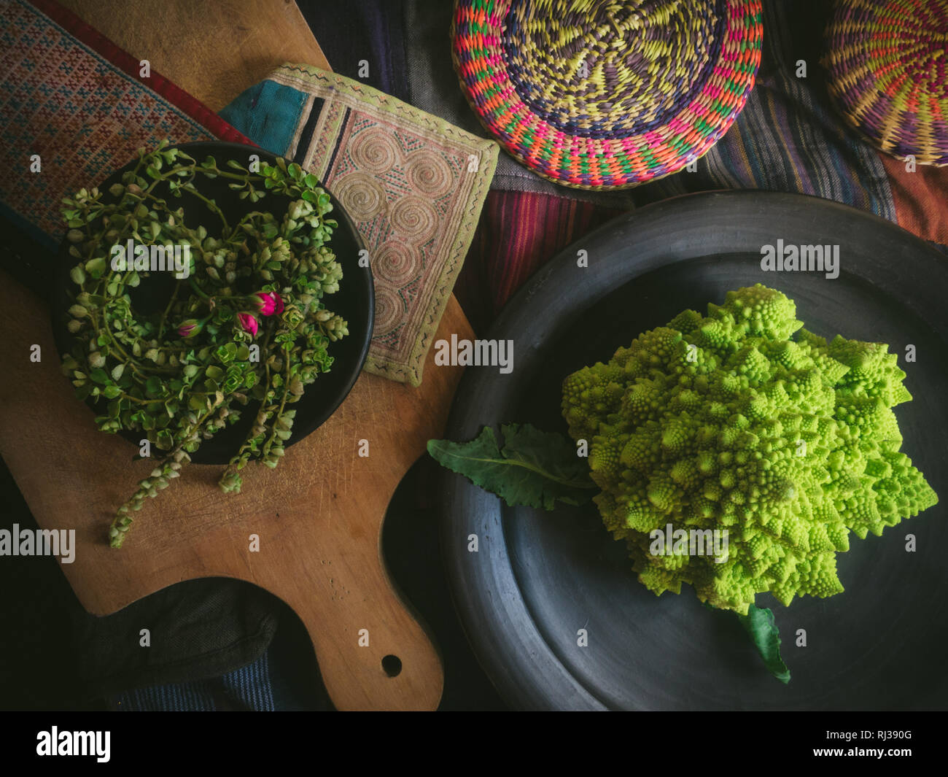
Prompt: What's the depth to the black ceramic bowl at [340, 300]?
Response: 34.8 cm.

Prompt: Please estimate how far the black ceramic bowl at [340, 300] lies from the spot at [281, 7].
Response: 15.1 cm.

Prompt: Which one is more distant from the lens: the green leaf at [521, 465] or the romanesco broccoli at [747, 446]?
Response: The green leaf.

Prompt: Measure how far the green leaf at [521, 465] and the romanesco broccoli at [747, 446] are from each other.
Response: 10.0 cm.

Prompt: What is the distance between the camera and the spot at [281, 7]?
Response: 38.1 cm.

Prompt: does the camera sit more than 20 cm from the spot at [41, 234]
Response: Yep.

